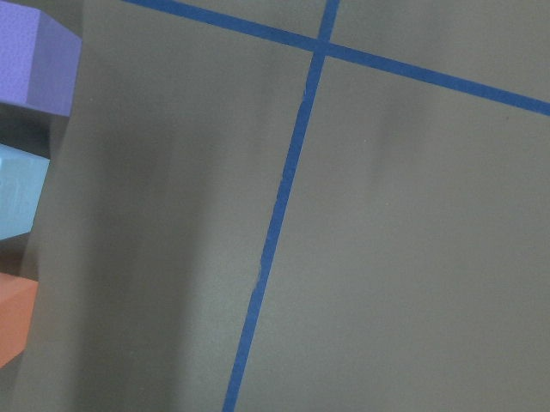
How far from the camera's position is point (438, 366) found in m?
0.347

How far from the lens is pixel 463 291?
1.119ft

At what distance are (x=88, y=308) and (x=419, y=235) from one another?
284mm

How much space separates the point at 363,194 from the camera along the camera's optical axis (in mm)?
329

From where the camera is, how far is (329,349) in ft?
1.121

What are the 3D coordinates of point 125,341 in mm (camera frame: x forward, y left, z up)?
(334, 126, -115)

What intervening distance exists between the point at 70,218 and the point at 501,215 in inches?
14.11

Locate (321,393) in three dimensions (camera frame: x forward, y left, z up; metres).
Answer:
(0.345, -0.041, -0.165)

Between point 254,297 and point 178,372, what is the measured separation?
0.093m

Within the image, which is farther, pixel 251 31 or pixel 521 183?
pixel 521 183

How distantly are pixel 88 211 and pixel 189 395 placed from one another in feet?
0.583

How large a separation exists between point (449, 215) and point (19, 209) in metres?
0.341

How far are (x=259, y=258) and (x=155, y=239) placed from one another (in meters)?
0.088

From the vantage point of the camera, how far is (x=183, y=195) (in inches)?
12.73

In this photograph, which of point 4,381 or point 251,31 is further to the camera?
point 4,381

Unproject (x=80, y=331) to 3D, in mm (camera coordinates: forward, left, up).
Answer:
(332, 163, -107)

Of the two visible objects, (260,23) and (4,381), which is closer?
(260,23)

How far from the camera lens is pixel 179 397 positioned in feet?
1.117

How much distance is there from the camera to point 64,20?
0.306 m

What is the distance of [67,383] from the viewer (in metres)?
0.335

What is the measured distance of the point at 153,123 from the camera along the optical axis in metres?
0.317
